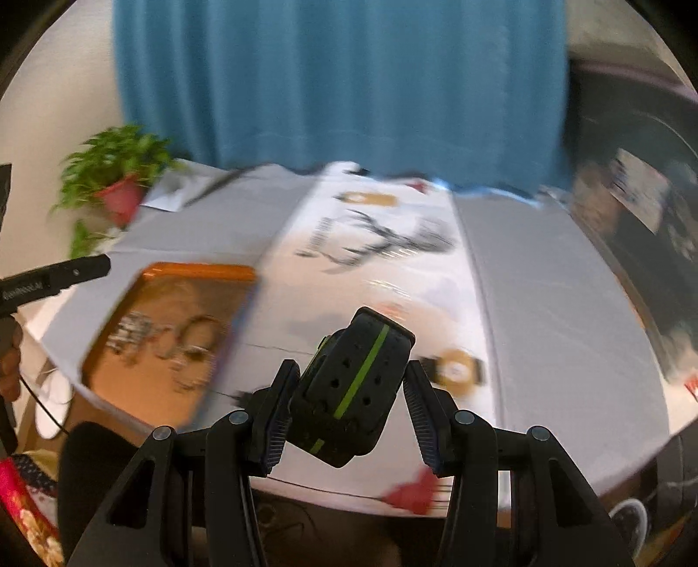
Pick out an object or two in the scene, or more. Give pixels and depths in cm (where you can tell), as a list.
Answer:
- black band (356, 388)
- runner (393, 244): 41.4 cm
- plant (114, 170)
- tray (196, 273): 37.8 cm

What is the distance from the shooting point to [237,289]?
1.157 feet

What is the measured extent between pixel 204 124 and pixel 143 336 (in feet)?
2.00

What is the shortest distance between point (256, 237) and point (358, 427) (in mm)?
426

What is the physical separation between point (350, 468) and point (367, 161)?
0.62 metres

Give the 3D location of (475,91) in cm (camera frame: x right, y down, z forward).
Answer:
(25.4, -41.1, 38.4)

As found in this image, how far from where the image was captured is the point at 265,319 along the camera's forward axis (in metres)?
0.31

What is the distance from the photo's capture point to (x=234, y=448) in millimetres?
61

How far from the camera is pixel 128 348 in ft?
0.91

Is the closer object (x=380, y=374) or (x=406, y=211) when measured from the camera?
(x=380, y=374)

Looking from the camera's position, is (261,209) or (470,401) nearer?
(470,401)

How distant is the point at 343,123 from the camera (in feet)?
1.87

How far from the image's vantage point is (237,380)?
25.4cm

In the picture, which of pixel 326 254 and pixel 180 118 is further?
pixel 180 118

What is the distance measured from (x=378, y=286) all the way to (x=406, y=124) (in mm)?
401

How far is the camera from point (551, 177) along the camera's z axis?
0.52 m

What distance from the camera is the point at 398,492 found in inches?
6.82

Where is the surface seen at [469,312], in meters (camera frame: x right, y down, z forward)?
(0.148, 0.022, 0.309)
